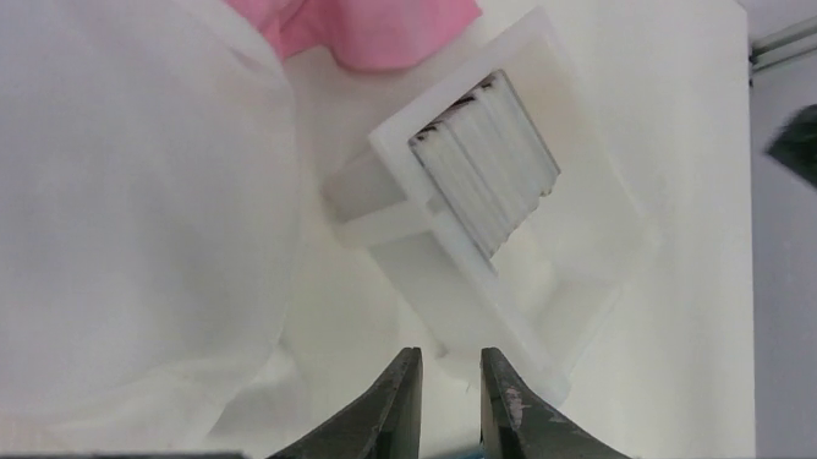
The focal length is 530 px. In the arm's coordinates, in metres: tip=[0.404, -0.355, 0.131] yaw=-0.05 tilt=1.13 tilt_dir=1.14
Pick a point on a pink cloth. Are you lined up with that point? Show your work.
Pink cloth: at (382, 33)
Going straight down, the gripper lands at: (294, 358)
Offset right in the image ≈ 0.024 m
Offset up in the image ≈ 0.149 m
Image right, in the arm's axes = (cos(yaw), sin(yaw)) = (cos(-0.05), sin(-0.05)) = (0.999, -0.050)
Image up, in the arm's axes = (-sin(yaw), cos(yaw)) = (0.050, 0.999)
Move = offset right × image right + offset up × image up = 0.024 × (0.999, -0.050) + 0.149 × (0.050, 0.999) = (0.031, 0.148) m
New position = tip + move = (0.404, -0.355) + (0.031, 0.148) = (0.435, -0.207) m
Length of the move = √(0.031² + 0.148²) = 0.151 m
Lined up (within 0.02 m)? 0.151 ≥ 0.02, so no
